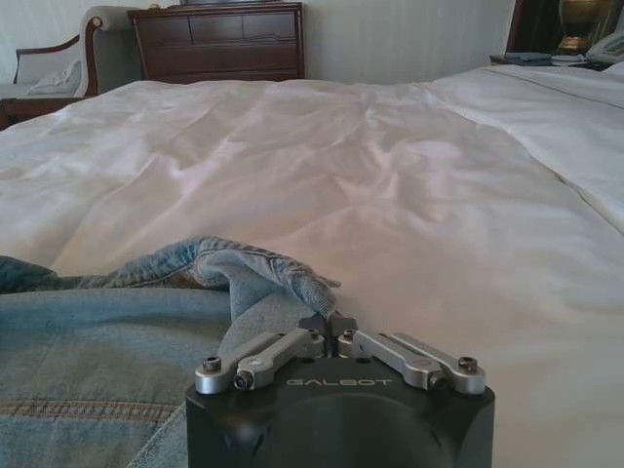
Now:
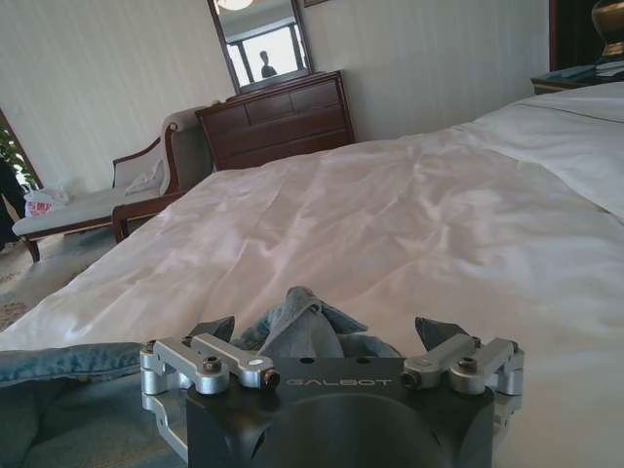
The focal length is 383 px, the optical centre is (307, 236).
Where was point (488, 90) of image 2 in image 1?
[445, 62]
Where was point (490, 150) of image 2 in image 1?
[448, 110]
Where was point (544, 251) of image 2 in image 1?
[505, 215]
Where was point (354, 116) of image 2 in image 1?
[308, 60]
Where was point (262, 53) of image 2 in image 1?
out of view
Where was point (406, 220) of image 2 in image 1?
[350, 162]
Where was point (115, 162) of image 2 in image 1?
[19, 53]
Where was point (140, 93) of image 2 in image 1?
out of view
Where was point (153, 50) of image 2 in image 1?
out of view
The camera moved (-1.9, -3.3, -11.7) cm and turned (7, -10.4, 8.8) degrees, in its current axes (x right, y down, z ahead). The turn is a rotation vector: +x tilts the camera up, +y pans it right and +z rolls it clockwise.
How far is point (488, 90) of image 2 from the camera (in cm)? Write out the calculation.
Match in image 1: (445, 62)
Lens distortion: small
Without the rotation = (445, 62) rotated by (-7, 10.4, -8.8) degrees = (493, 80)
Parallax in y = 80 - 90 = -10 px
Pixels from centre = 80 - 236 = -156 px
Depth = (focal length · move down - pixels from centre · move ahead) / parallax = (383 · (-3.3) - (-156) · (-11.7)) / (-10) = (-1263.9 - 1825.2) / (-10) = -3089.1 / (-10) = 308.9 cm
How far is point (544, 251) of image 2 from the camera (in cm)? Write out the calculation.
Match in image 1: (505, 215)
Lens distortion: small
Without the rotation = (505, 215) rotated by (-7, 10.4, -8.8) degrees = (599, 223)
Parallax in x = 599 - 544 = 55 px
Pixels from centre = 599 - 307 = 292 px
Depth = (focal length · move right - pixels from centre · move ahead) / parallax = (383 · (-1.9) - 292 · (-11.7)) / 55 = (-727.7 - (-3416.4)) / 55 = 2688.7 / 55 = 48.9 cm
